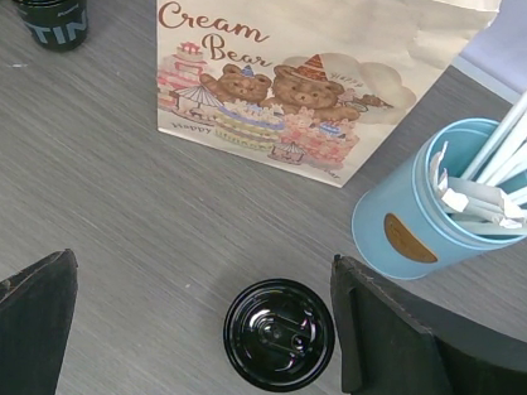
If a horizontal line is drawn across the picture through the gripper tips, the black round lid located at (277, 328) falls below it.
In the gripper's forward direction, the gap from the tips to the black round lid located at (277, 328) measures 11 centimetres.
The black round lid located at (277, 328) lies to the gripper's right.
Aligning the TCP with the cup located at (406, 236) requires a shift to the right.
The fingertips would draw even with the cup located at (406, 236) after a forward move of 17 centimetres.
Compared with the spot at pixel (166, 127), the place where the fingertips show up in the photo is lower.
